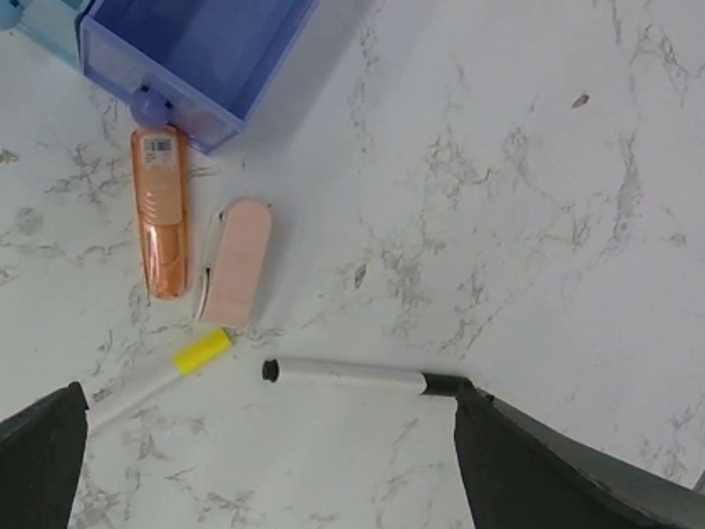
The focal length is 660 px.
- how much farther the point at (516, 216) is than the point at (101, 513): 0.084 m
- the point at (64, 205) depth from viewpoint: 0.312 m
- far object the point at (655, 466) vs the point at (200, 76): the point at (655, 466)
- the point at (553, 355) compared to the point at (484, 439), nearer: the point at (484, 439)
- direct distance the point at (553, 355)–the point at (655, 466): 0.110 m
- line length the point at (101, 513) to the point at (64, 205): 0.159 m
